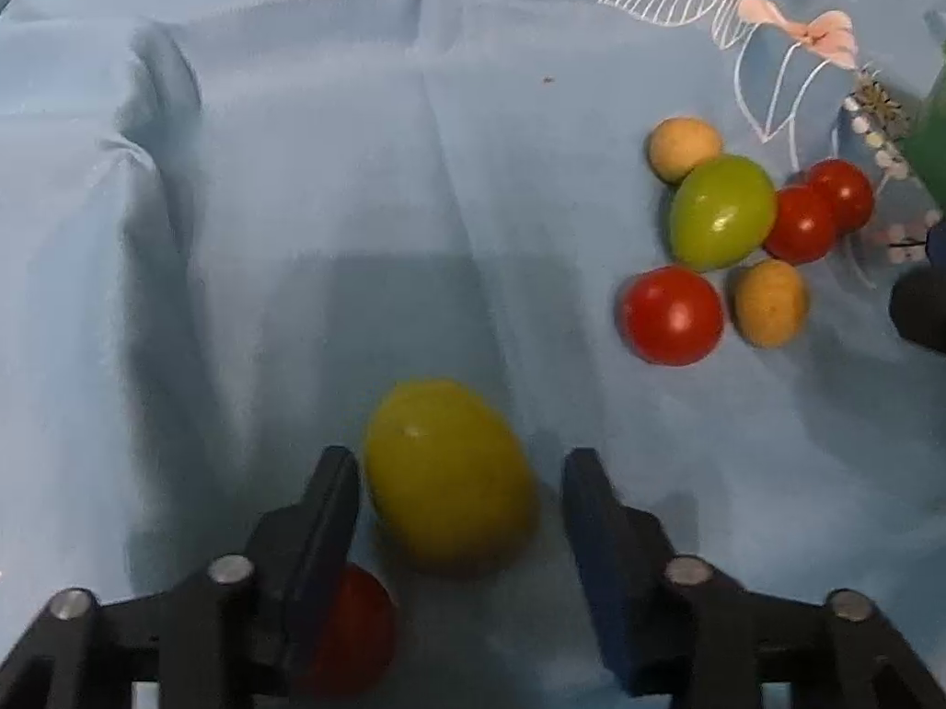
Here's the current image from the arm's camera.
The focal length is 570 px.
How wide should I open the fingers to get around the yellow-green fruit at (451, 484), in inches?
1.2 inches
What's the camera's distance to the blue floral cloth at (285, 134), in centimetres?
18.1 centimetres
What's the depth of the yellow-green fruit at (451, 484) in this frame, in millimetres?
101 millimetres
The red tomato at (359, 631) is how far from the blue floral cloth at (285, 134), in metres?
0.157 metres
